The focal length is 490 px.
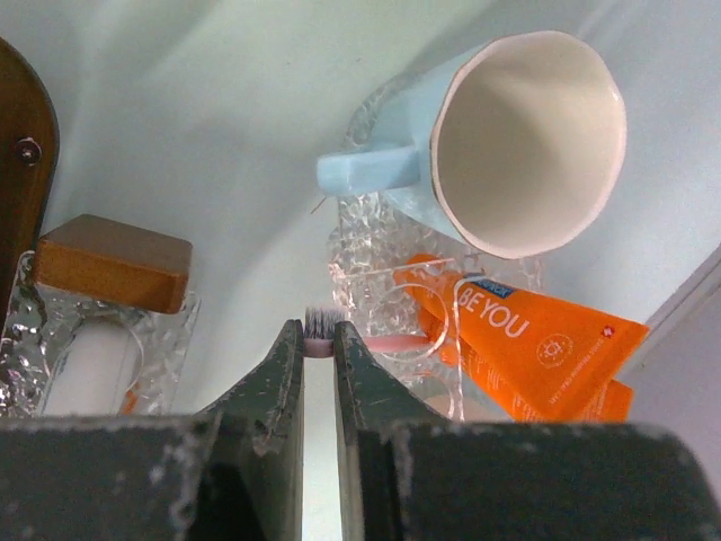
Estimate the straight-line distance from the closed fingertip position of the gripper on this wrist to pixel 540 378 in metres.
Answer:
0.095

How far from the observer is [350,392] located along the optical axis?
8.8 cm

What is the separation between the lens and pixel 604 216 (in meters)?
0.344

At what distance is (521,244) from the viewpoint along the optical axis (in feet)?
0.647

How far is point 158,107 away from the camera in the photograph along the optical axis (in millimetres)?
245

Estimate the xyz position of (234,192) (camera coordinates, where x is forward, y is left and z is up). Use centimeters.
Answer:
(26.7, 7.1, 4.4)

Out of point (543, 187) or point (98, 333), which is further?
point (543, 187)

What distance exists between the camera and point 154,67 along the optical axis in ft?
0.789

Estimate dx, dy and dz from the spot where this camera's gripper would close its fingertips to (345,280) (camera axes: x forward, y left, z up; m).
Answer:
(0.147, -0.003, 0.012)

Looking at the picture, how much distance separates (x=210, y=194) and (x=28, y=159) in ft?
0.287

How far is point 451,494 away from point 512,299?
0.203 meters

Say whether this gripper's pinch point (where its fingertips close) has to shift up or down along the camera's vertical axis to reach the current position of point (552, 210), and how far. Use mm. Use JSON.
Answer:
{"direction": "up", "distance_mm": 43}

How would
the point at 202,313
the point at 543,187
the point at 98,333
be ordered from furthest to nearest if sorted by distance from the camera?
the point at 202,313 > the point at 543,187 > the point at 98,333

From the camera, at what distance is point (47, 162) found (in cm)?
21.4

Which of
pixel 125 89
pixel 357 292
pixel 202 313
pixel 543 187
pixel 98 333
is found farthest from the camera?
pixel 357 292

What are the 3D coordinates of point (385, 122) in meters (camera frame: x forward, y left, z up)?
(0.227, -0.011, 0.069)

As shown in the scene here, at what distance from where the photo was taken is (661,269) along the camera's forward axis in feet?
1.217

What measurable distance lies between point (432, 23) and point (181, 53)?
14.0 centimetres

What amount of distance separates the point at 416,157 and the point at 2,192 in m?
0.189

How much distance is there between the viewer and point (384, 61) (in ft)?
0.903

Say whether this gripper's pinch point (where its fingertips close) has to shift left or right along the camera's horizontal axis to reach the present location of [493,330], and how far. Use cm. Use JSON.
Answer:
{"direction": "right", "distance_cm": 7.2}

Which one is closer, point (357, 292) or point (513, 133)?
point (513, 133)

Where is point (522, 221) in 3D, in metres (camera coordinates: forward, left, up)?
(0.208, -0.067, 0.020)

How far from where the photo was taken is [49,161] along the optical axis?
8.42 inches

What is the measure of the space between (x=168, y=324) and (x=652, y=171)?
331 millimetres

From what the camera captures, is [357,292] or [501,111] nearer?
[501,111]

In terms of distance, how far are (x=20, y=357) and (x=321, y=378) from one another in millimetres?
167
